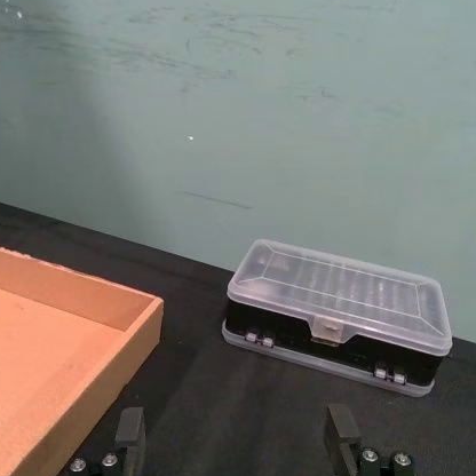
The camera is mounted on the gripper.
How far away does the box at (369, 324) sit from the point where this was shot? approx. 30.4 centimetres
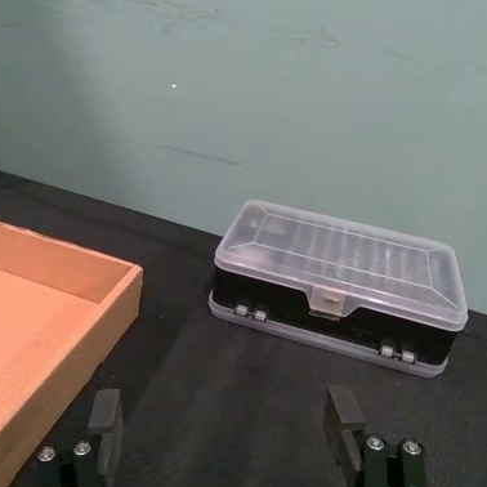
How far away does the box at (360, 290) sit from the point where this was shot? approx. 30.8 centimetres
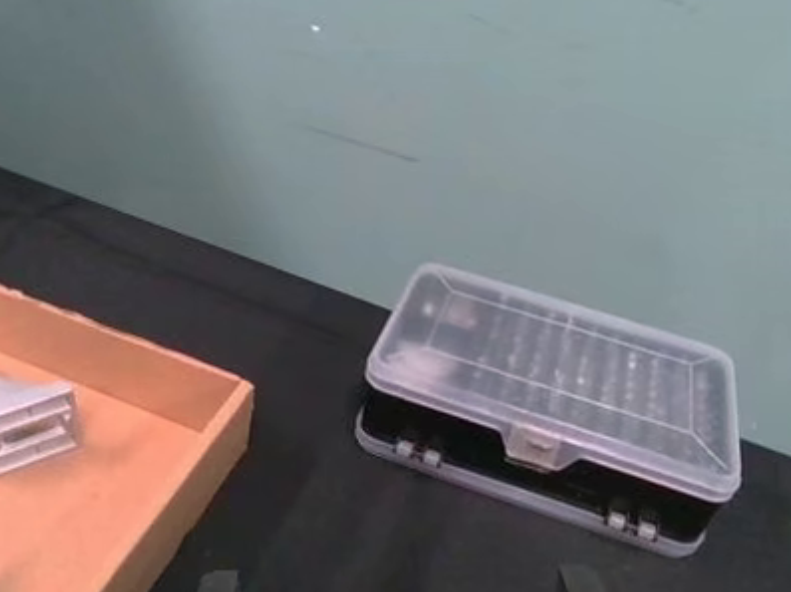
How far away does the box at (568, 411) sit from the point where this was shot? approx. 32.4 centimetres
